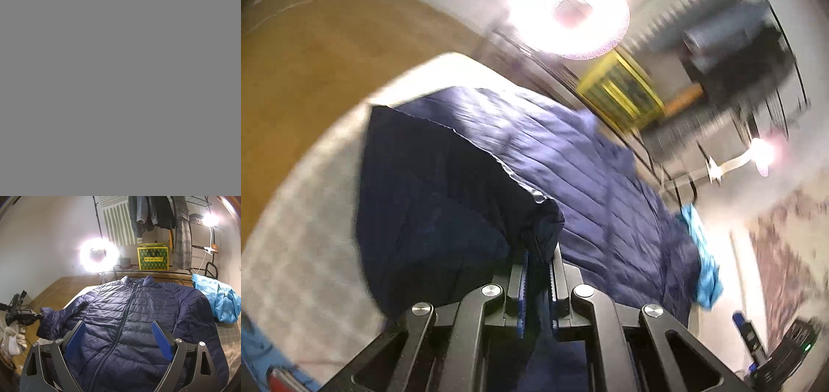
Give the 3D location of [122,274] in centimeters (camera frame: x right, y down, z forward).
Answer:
(5.8, -33.7, 143.3)

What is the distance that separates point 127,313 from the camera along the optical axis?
39.8cm

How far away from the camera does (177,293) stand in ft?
1.349

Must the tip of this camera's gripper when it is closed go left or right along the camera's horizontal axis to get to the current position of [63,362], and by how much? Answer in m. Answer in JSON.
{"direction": "left", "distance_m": 0.042}

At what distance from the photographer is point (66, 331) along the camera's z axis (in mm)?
373

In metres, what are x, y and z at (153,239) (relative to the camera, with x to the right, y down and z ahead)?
(0.446, -0.720, 0.950)

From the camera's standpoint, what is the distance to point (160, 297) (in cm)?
43.3

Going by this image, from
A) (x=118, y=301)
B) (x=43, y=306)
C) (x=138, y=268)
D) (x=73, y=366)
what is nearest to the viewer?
(x=73, y=366)

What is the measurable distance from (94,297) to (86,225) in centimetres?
157.6

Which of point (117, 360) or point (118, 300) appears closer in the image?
point (117, 360)

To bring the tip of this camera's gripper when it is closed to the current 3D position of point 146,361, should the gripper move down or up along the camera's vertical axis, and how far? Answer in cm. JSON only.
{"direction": "down", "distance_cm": 14.5}

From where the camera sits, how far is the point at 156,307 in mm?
387

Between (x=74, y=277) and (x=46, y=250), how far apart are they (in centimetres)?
142.1

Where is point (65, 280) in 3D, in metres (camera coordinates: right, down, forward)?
(-1.395, -0.410, 2.131)

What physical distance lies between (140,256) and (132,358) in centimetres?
96.4

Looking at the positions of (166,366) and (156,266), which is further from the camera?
(156,266)

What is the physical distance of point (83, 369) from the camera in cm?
19.9

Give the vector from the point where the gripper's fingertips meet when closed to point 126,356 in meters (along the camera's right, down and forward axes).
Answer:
(0.023, 0.139, 0.103)

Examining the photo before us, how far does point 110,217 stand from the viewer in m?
0.805

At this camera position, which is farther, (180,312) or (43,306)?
(43,306)

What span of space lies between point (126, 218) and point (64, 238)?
1.712 meters

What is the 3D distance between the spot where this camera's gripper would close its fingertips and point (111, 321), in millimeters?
255

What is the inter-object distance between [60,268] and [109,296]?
2551 mm

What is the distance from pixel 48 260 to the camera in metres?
2.073

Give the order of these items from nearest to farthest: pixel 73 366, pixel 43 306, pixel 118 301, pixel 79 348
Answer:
pixel 73 366
pixel 79 348
pixel 118 301
pixel 43 306

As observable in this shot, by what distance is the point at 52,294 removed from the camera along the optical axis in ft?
5.442

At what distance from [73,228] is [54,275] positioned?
1.651 m
